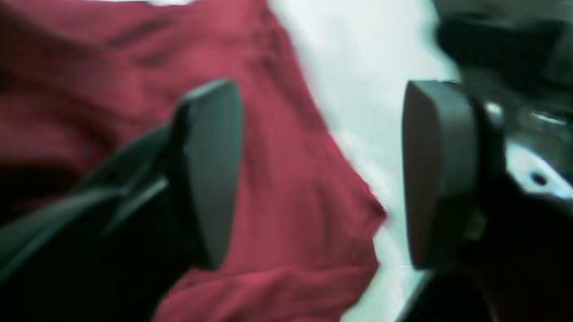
Ranking the surface at (95, 82) and the T-shirt at (262, 116) by depth, the farther comes out as the T-shirt at (262, 116).
The real-world distance between the surface at (95, 82) and the surface at (314, 184) is approximately six inches.
The scene depth at the surface at (392, 287) is thirteen inches.
The surface at (104, 36) appears at a camera distance of eight inches.
Comparing how far the surface at (469, 187) and the surface at (304, 300) are from the camera, the nearer is the surface at (469, 187).
The camera is separated from the surface at (347, 268) by twelve inches.
